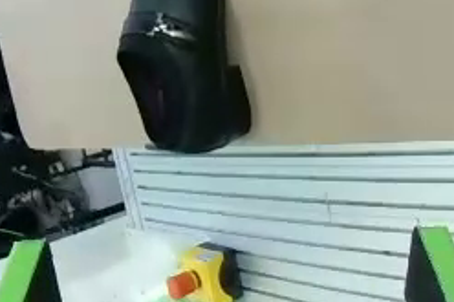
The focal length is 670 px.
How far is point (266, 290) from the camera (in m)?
0.93
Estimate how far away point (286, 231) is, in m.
0.87
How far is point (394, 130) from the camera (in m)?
0.53
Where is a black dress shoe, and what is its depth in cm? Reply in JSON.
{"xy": [187, 86], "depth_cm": 62.3}
